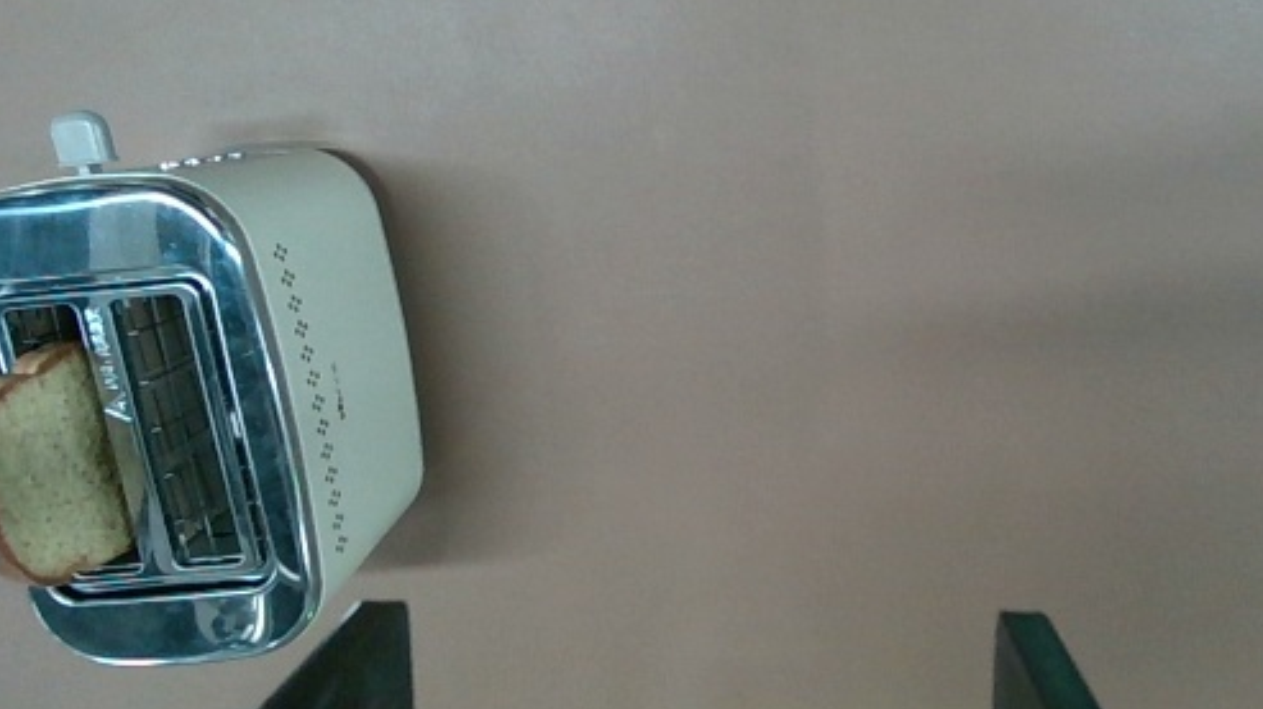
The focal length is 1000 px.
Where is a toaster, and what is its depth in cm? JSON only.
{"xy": [226, 290], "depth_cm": 46.0}
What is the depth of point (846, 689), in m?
0.70
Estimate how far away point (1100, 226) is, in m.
0.63
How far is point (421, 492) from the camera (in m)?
0.67
